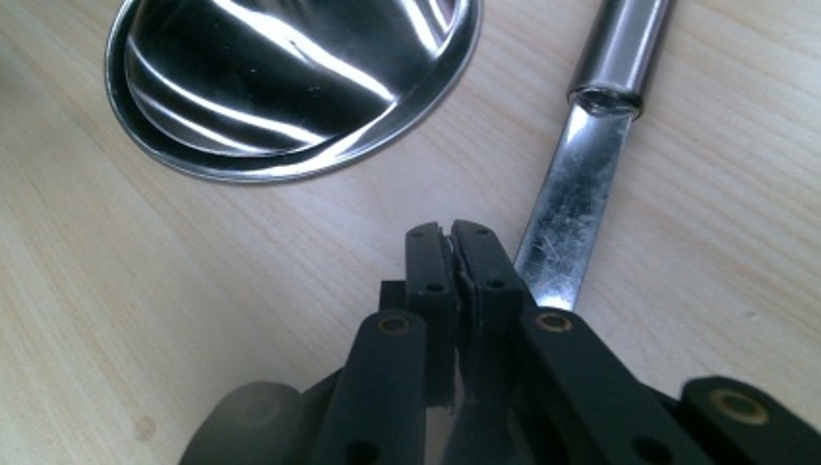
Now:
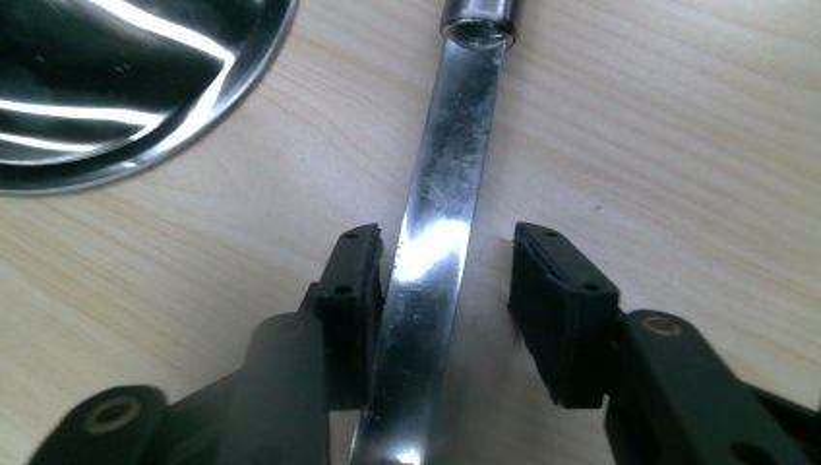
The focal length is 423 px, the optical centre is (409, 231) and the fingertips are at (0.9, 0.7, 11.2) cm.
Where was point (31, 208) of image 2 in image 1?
[206, 190]
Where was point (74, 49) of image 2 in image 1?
[280, 68]
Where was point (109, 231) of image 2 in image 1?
[263, 225]
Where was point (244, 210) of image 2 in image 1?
[386, 233]
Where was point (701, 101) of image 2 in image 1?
out of view
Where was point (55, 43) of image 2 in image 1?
[267, 60]
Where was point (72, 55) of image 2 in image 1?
[277, 72]
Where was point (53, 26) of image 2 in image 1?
[265, 49]
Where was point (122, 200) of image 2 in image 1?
[281, 200]
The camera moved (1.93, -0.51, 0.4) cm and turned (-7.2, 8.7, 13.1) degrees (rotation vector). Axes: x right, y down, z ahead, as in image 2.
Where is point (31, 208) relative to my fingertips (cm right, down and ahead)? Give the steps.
Match in image 1: (206, 190)
Lens distortion: small
Without the rotation = (206, 190) rotated by (7.2, -8.7, -13.1) degrees = (106, 190)
Shift in x = 106 - 31 = 75 px
Pixels from centre = 106 - 409 = -303 px
Depth = (focal length * move right - pixels from centre * move ahead) / shift = (423 * 1.93 - (-303) * 0.4) / 75 = (816.39 - (-121.2)) / 75 = 937.59 / 75 = 12.5 cm
Right of the camera = (x - centre x) * depth / focal length = (31 - 409) * 12.5 / 423 = -11.2 cm
Down from the camera = (y - centre y) * depth / focal length = (208 - 231) * 12.5 / 423 = -0.7 cm
From the fingertips = (right, down, depth) - fingertips = (-11.2, -0.7, 12.5) - (0.9, 0.7, 11.2) = (-12.1, -1.4, 1.3) cm
Between the fingers? no
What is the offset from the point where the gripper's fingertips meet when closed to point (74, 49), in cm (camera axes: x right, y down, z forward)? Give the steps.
Match in image 1: (280, 68)
Lens distortion: small
Without the rotation = (280, 68) rotated by (7.2, -8.7, -13.1) degrees = (151, 36)
Shift in x = 151 - 74 = 77 px
Pixels from centre = 151 - 409 = -258 px
Depth = (focal length * move right - pixels from centre * move ahead) / shift = (423 * 1.93 - (-258) * 0.4) / 77 = (816.39 - (-103.2)) / 77 = 919.59 / 77 = 11.9 cm
Right of the camera = (x - centre x) * depth / focal length = (74 - 409) * 11.9 / 423 = -9.4 cm
Down from the camera = (y - centre y) * depth / focal length = (49 - 231) * 11.9 / 423 = -5.1 cm
From the fingertips = (right, down, depth) - fingertips = (-9.4, -5.1, 11.9) - (0.9, 0.7, 11.2) = (-10.3, -5.8, 0.7) cm
Between the fingers? no
